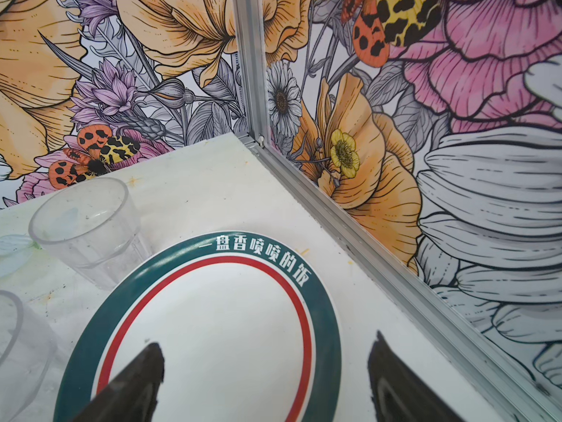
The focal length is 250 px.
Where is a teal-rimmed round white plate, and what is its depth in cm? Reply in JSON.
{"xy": [229, 299], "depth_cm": 22.3}
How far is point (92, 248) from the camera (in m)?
0.214
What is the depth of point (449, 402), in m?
0.180
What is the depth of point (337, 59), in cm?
29.3
